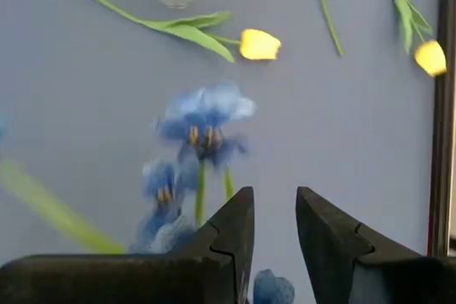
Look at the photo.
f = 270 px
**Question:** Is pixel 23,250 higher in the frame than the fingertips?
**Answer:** No.

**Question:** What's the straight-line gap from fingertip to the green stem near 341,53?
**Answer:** It measures 35.5 cm.

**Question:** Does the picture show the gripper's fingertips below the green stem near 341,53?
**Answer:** Yes.

